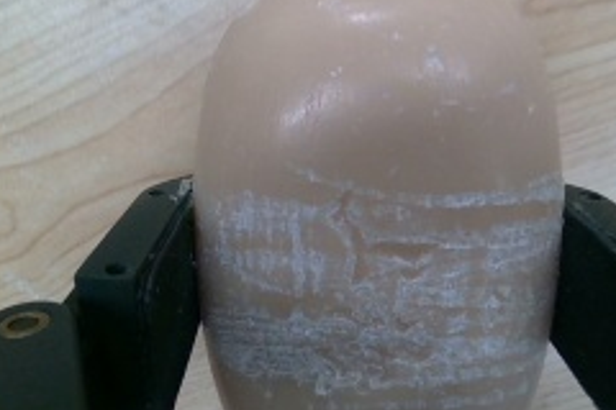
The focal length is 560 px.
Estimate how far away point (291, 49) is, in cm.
7.7
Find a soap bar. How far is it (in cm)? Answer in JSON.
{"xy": [381, 185], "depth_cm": 7.5}
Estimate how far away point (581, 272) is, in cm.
8.3
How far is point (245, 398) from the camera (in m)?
0.086
